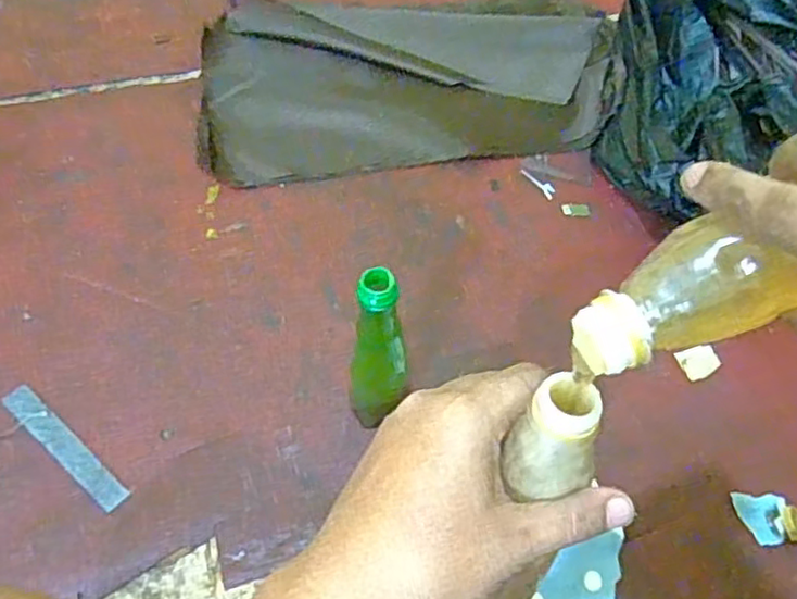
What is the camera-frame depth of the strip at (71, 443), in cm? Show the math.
Edges: (10, 392), (121, 505)
True size across the view ≈ 14.1 cm
Apparent size = √((121 − 10)² + (505 − 392)²) = 158 px
Focal length ≈ 720 px
Distance from the camera = focal length × true size ÷ apparent size = 720 × 14.1 ÷ 158 = 64.3 cm
